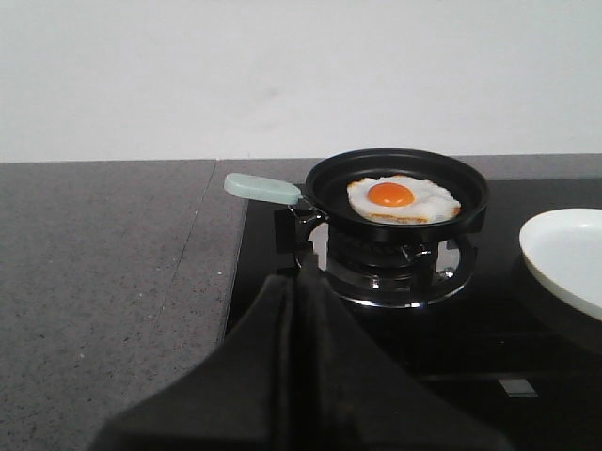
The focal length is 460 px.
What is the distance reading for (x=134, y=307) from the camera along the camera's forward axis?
417 mm

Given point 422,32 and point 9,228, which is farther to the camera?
point 422,32

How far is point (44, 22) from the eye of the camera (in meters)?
0.622

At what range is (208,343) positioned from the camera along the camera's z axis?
37.8cm

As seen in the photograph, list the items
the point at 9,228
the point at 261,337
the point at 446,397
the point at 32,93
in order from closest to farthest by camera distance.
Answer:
the point at 261,337
the point at 446,397
the point at 9,228
the point at 32,93

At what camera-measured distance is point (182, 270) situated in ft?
1.531

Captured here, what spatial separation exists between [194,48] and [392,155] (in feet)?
1.076

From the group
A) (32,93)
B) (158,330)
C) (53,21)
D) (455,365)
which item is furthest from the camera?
(32,93)

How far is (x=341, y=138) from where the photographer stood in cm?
71.5

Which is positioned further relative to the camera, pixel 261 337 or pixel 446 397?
pixel 446 397

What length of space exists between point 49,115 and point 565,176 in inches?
29.57

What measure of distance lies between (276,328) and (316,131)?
0.634 meters

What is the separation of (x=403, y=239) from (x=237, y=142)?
0.411 metres

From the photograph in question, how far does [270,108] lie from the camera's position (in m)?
0.690

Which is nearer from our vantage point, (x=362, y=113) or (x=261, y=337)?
(x=261, y=337)

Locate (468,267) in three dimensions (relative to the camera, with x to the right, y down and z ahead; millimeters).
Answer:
(161, 61, 447)

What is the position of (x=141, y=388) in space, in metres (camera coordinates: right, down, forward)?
(-0.117, 0.134, 0.338)

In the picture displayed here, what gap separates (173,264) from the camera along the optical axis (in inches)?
18.77

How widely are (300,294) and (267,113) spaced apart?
60.3 centimetres

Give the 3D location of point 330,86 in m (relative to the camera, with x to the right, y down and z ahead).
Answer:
(0.042, -0.172, 0.675)

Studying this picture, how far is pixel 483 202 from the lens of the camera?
1.290 feet

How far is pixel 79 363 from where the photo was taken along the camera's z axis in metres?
0.361

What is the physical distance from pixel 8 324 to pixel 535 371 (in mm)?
429
